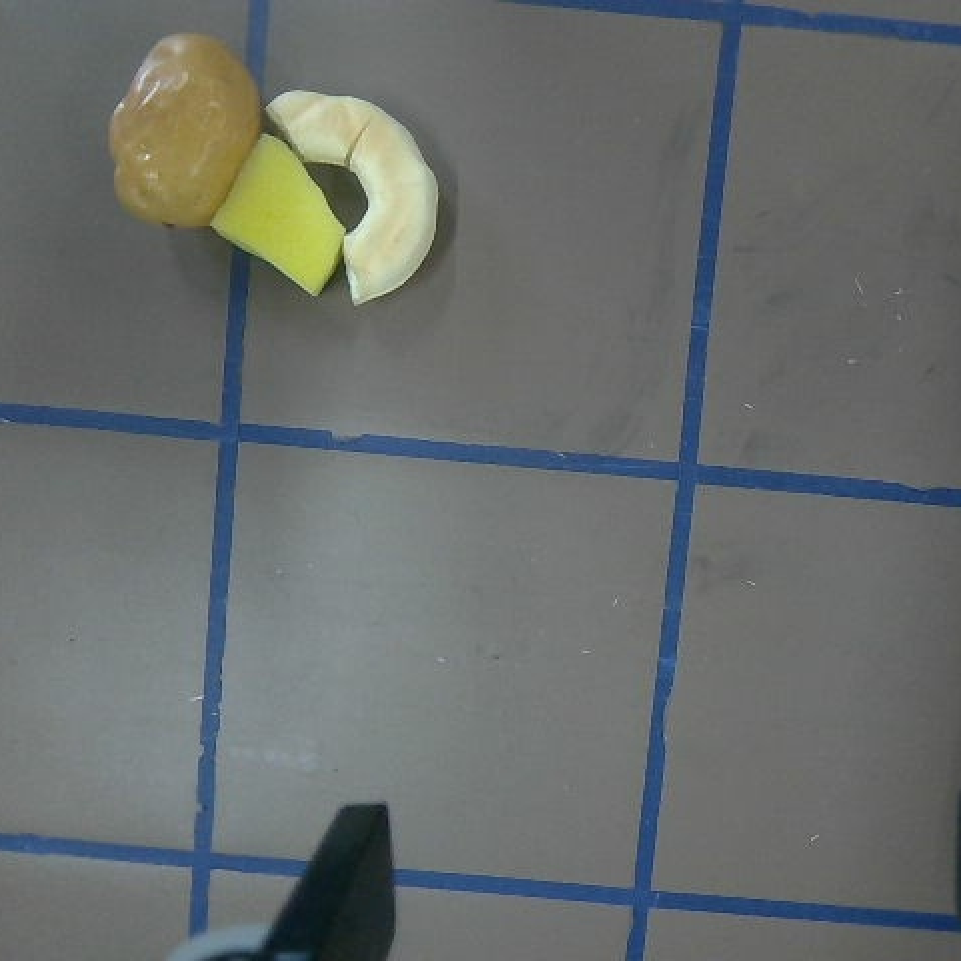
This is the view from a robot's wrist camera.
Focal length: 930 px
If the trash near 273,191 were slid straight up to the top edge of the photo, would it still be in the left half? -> yes
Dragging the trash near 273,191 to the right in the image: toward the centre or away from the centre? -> toward the centre
